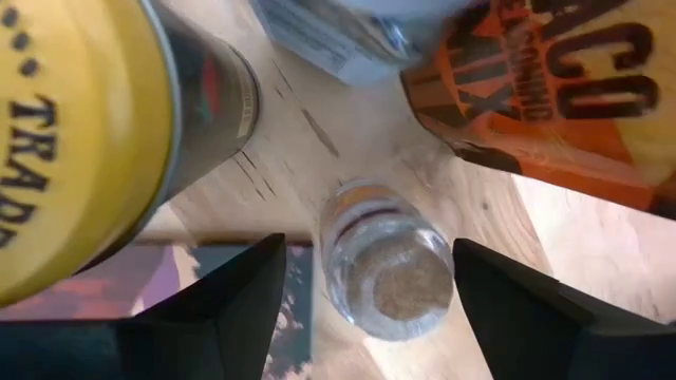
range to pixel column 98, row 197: 3.7 centimeters
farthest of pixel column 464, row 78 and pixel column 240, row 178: Pixel column 240, row 178
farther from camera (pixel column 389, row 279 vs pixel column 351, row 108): Pixel column 351, row 108
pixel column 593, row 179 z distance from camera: 6.7 centimeters
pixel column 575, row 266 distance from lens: 16.8 centimeters
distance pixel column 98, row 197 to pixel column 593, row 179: 8.3 centimeters
